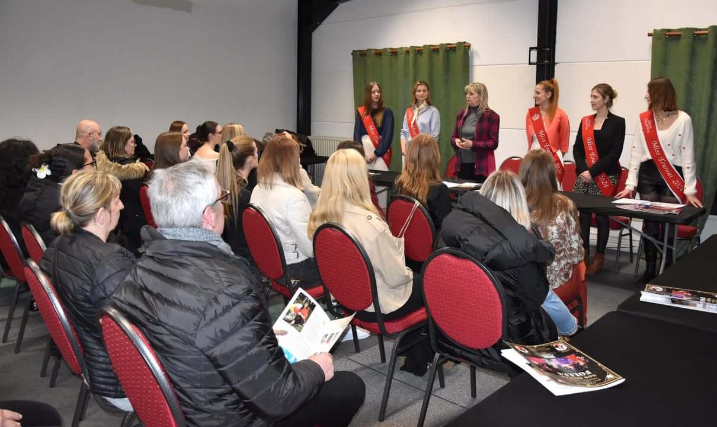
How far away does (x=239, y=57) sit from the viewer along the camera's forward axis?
26.8 ft

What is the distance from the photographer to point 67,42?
6.53 meters

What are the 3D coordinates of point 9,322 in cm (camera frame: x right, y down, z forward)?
(-205, 64, 344)

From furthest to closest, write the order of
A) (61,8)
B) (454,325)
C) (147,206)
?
(61,8) > (147,206) > (454,325)

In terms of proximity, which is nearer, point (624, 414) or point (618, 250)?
point (624, 414)

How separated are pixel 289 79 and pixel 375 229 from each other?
6729 millimetres

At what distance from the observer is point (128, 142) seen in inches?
183

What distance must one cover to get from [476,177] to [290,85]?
4209 millimetres

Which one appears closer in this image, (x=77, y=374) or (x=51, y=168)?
(x=77, y=374)

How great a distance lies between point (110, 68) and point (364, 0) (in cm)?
338

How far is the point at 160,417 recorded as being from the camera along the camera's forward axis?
4.72 feet

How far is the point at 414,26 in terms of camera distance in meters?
7.35

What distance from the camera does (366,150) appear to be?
6.55 m

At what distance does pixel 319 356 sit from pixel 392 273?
849 millimetres

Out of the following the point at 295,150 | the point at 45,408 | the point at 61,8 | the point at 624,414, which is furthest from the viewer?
the point at 61,8

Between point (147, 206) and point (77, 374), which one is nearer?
point (77, 374)

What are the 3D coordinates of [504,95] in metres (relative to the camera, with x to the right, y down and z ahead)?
(1.61, -1.30, 6.46)

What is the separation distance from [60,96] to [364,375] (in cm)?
536

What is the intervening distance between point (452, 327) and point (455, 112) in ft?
16.8

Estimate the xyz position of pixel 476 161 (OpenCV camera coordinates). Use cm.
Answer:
(112, -49, 557)

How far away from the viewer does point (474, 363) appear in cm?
217

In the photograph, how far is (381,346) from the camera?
10.0 ft

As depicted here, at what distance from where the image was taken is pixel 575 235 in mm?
2795
